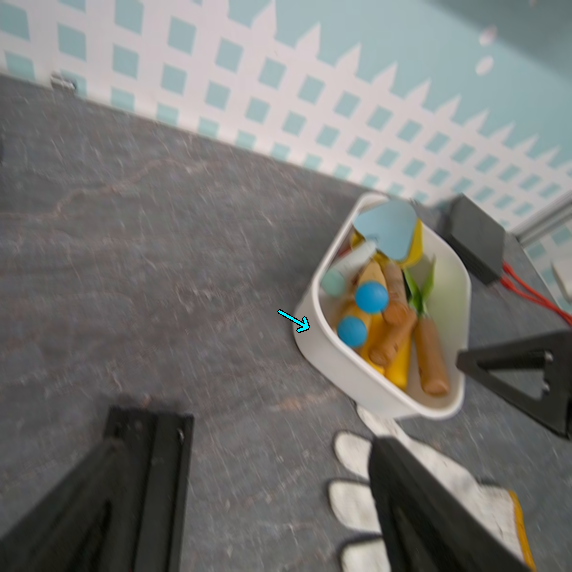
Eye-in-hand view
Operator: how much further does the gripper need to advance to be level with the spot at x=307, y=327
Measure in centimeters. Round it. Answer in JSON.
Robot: {"value_cm": 18}
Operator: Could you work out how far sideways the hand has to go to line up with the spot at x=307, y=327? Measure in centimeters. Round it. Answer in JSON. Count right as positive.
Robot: {"right_cm": 6}
